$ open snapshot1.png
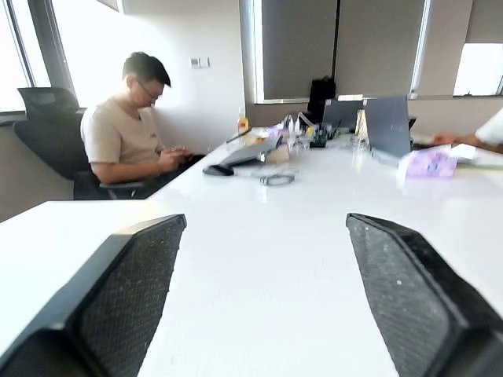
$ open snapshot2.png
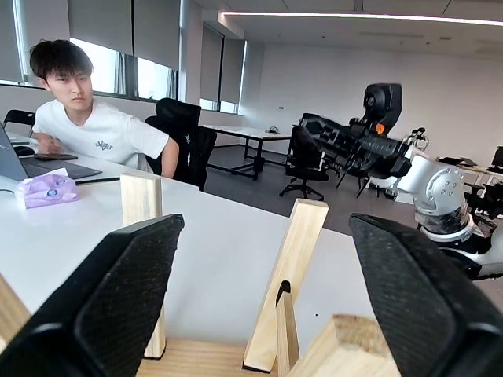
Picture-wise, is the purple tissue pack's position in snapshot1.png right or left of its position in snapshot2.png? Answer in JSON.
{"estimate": "right"}
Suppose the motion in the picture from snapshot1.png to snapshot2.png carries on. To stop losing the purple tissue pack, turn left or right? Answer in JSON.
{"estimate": "left"}
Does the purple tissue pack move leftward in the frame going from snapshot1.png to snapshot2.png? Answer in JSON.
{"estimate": "yes"}
